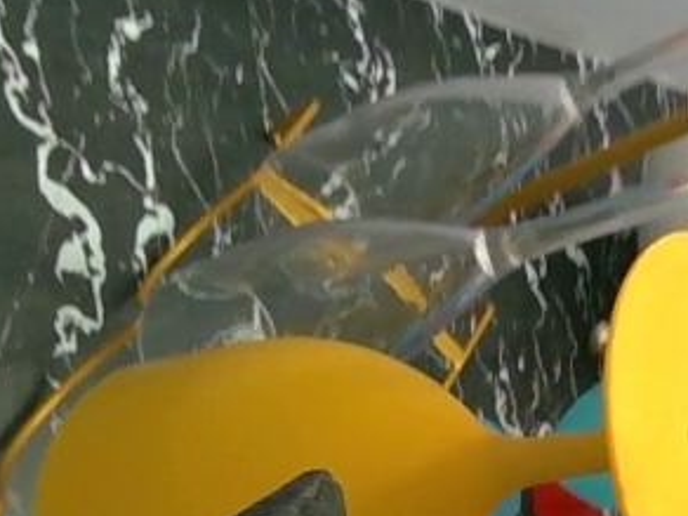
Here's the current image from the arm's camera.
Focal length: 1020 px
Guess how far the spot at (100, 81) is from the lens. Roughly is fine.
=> ~53 cm
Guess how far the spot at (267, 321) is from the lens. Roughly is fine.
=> ~32 cm
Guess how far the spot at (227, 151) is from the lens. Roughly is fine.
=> ~57 cm
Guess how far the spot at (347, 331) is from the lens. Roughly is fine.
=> ~31 cm
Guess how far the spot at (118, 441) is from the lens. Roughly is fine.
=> ~25 cm
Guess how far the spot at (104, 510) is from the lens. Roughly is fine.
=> ~25 cm
